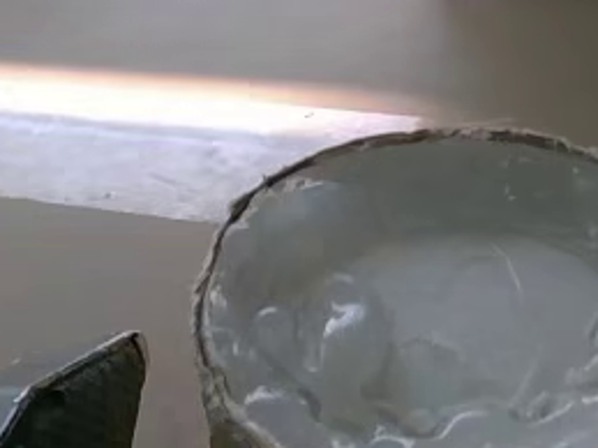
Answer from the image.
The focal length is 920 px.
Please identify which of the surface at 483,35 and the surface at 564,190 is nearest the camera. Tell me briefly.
The nearer one is the surface at 564,190.
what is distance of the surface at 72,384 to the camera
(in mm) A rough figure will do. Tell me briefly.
The camera is 82mm from the surface at 72,384.
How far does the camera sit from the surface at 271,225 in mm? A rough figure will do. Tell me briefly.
Approximately 99mm.
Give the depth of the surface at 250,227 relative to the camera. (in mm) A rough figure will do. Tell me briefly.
Roughly 98mm from the viewpoint.
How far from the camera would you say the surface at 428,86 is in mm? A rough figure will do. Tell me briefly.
Looks like 277mm.
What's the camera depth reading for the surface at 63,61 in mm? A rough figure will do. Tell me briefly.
Estimated at 334mm.
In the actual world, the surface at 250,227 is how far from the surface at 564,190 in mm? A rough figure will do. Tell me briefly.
They're about 34mm apart.
